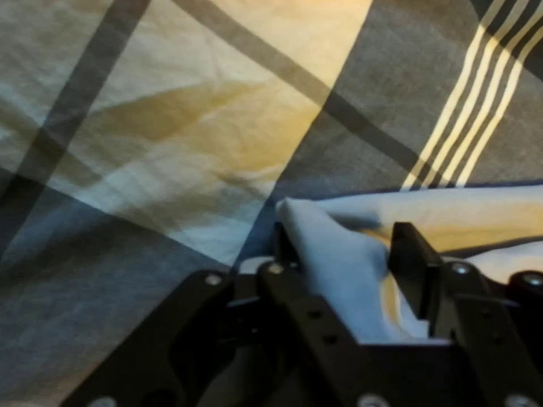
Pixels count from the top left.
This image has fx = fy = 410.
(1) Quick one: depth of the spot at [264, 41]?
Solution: 0.156 m
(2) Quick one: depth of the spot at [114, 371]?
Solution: 0.084 m
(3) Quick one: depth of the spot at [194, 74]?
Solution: 0.147 m
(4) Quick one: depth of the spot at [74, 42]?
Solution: 0.129 m
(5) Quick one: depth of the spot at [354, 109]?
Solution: 0.179 m
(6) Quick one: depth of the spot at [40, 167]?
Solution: 0.134 m
